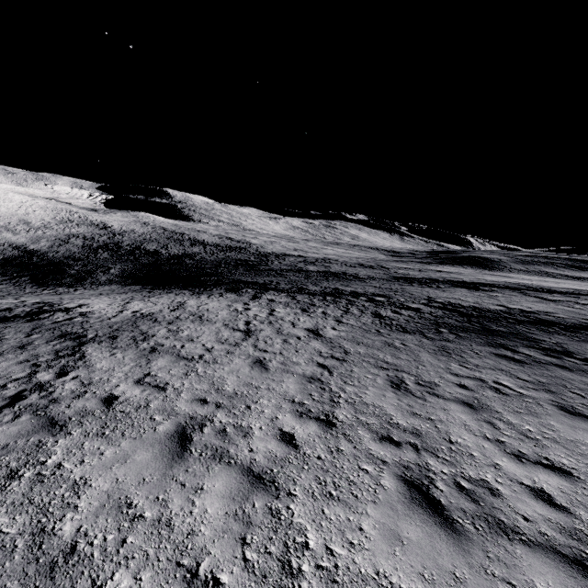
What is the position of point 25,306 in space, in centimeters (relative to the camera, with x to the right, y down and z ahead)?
(-1831, 85, 2003)

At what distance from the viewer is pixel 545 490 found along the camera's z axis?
185 inches

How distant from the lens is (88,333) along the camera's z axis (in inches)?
476

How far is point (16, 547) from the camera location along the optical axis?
322 centimetres

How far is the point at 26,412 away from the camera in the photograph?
19.3ft

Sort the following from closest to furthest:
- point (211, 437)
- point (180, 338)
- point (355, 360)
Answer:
point (211, 437)
point (355, 360)
point (180, 338)

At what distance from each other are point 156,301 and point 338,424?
2021 centimetres

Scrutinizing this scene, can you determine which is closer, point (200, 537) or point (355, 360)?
point (200, 537)

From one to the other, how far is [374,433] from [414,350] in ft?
21.8

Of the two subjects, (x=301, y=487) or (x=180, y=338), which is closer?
(x=301, y=487)

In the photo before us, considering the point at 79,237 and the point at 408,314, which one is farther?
the point at 79,237

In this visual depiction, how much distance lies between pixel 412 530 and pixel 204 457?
323cm

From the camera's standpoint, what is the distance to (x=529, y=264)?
74000mm

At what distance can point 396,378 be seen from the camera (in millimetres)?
8914

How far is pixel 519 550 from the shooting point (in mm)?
3637

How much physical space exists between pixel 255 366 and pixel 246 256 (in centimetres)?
6092

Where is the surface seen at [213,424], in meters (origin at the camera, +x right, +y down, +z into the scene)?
(-1.60, 2.60, 5.84)

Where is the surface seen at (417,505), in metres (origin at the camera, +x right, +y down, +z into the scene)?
(1.77, 3.04, 4.22)

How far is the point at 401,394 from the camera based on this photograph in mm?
7809

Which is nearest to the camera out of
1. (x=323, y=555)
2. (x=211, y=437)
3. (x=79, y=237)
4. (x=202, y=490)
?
(x=323, y=555)

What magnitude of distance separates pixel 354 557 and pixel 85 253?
78.0 metres

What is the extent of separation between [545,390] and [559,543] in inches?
241

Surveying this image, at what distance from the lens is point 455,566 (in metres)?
3.38
